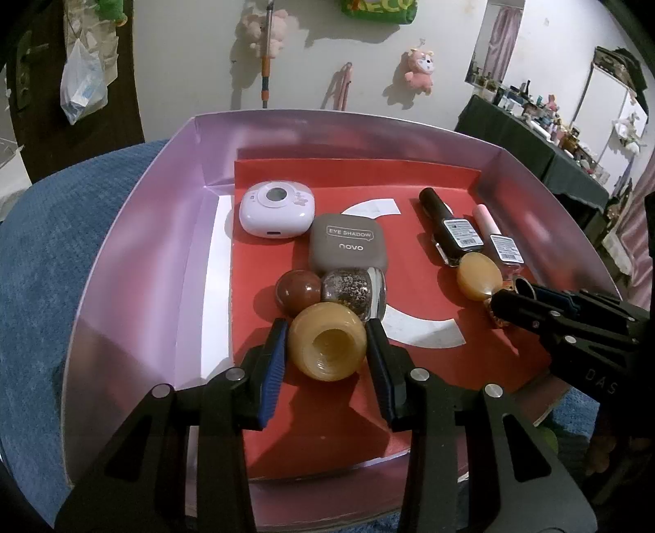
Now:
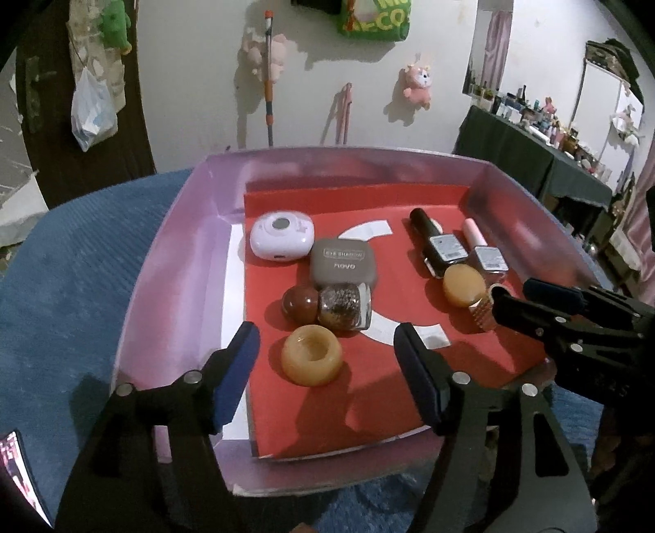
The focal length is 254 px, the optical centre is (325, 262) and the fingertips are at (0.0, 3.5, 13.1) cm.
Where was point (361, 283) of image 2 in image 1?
[369, 268]
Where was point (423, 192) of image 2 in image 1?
[432, 172]
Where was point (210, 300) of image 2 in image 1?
[190, 283]
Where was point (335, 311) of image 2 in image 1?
[342, 302]
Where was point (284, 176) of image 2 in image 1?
[281, 143]
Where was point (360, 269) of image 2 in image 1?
[368, 252]
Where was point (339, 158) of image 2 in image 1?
[342, 128]
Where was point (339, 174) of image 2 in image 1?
[343, 145]
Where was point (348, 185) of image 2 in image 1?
[352, 157]
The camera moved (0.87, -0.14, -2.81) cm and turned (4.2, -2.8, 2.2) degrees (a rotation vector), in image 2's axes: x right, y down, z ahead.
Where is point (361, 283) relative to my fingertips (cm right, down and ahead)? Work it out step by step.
In image 1: (369, 268)
Lens distortion: small
Corrected for the turn = (369, 268) rotated by (-4.2, 2.8, -2.2) degrees = (383, 285)
Disparity in x = 383 - 361 = 22 px
Pixels from centre = 383 - 325 = 58 px
Depth = (focal length * move right - pixels from centre * move ahead) / disparity = (254 * 0.87 - 58 * (-2.81)) / 22 = (220.98 - (-162.98)) / 22 = 383.96 / 22 = 17.5 cm
Right of the camera = (x - centre x) * depth / focal length = (361 - 325) * 17.5 / 254 = 2.5 cm
Down from the camera = (y - centre y) * depth / focal length = (283 - 262) * 17.5 / 254 = 1.4 cm
From the fingertips = (right, down, depth) - fingertips = (2.5, 1.4, 17.5) - (0.0, 3.5, 13.1) = (2.5, -2.1, 4.4) cm
Between the fingers? no
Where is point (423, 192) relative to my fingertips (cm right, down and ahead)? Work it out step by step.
In image 1: (432, 172)
Lens distortion: too large to triangulate
Estimated depth ≈ 25.4 cm
Right of the camera ≈ 10.8 cm
Down from the camera ≈ -7.6 cm
From the fingertips = (right, down, depth) - fingertips = (10.8, -7.6, 25.4) - (0.0, 3.5, 13.1) = (10.8, -11.1, 12.3) cm
Between the fingers? no
